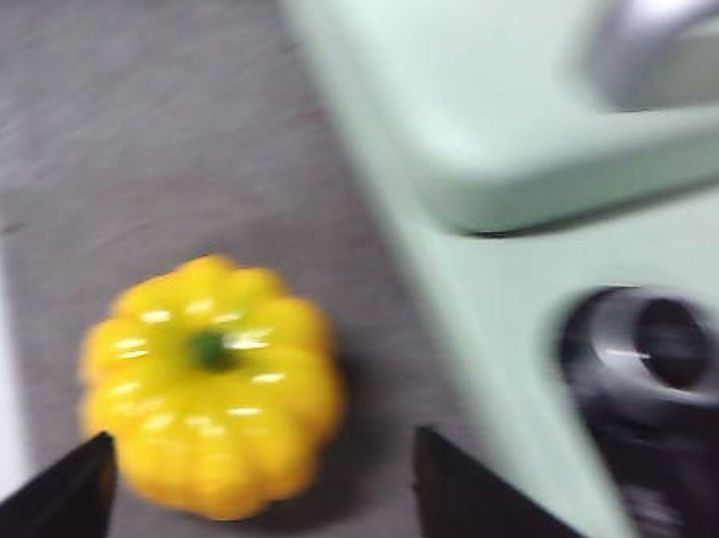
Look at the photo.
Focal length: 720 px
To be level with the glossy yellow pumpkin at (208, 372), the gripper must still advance 8.7 centimetres.
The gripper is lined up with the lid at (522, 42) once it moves 7.7 centimetres to the right and 6.0 centimetres up.
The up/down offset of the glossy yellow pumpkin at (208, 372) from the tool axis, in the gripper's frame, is 3.2 centimetres down.
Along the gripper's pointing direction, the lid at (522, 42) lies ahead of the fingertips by 12.3 centimetres.
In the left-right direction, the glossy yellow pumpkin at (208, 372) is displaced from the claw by 1.7 centimetres to the left.
